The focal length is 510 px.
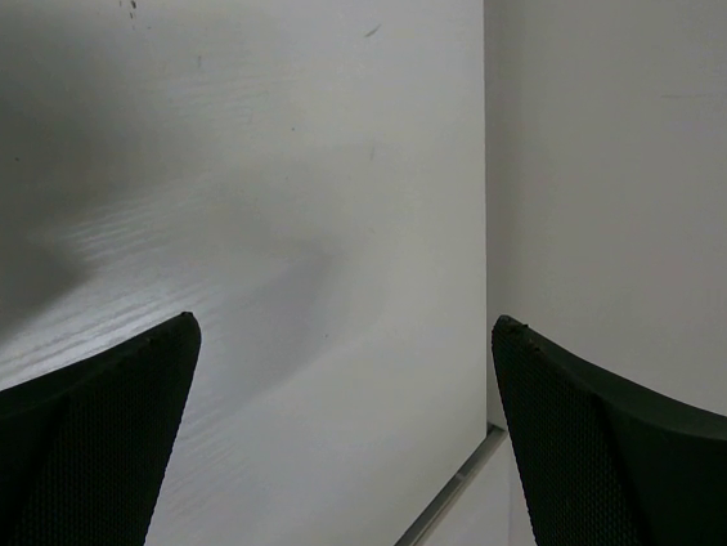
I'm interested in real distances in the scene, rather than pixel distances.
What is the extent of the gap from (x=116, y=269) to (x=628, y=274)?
12.15 inches

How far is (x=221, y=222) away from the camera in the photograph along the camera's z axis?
0.638ft

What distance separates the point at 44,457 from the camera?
79 millimetres

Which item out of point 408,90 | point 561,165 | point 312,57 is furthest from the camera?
point 561,165

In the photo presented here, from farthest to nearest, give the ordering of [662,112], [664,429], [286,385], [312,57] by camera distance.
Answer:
[662,112], [286,385], [312,57], [664,429]

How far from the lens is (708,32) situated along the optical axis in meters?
0.263

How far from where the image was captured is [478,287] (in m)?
0.368

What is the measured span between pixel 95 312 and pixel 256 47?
113 millimetres

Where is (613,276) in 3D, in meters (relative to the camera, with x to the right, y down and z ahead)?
(0.170, 0.002, 0.342)

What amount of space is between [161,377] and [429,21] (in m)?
0.235

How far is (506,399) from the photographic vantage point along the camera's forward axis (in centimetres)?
13.4

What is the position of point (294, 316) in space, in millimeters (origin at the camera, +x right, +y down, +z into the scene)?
(-32, 20, 233)

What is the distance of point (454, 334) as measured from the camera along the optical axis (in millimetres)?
354

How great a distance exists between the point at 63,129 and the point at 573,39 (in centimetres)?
28.8

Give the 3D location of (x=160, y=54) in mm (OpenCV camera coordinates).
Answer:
(-67, -72, 164)

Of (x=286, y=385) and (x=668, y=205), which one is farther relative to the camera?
(x=668, y=205)

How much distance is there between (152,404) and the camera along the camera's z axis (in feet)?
0.385

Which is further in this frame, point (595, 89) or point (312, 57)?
point (595, 89)

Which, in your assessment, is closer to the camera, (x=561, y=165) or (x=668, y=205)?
(x=668, y=205)

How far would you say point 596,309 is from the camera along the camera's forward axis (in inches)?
14.10

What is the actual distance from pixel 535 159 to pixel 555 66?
61 mm

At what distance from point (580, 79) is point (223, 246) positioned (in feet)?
0.814

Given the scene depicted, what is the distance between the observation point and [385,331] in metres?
0.289
